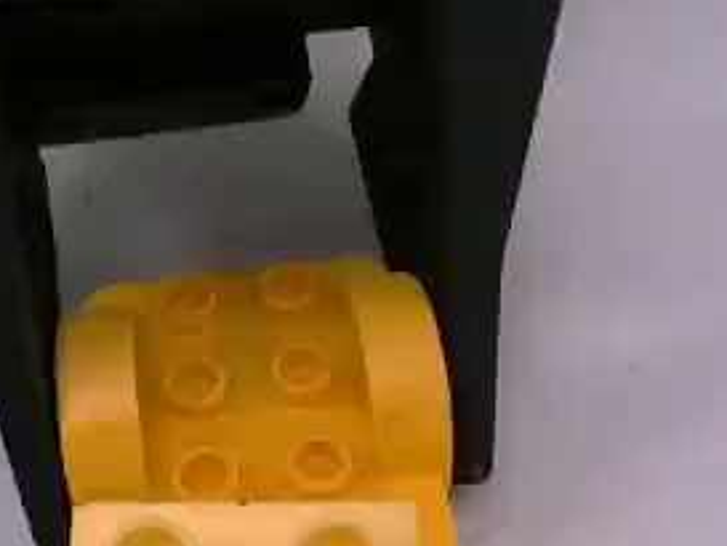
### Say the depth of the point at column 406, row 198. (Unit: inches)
6.5 in

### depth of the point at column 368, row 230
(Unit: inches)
8.3 in

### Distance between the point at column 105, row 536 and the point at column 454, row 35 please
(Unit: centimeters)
8.3 cm

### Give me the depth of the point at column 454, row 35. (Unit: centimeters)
14.3 cm

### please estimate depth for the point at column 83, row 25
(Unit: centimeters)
14.9 cm

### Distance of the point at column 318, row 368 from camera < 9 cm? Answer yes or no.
No

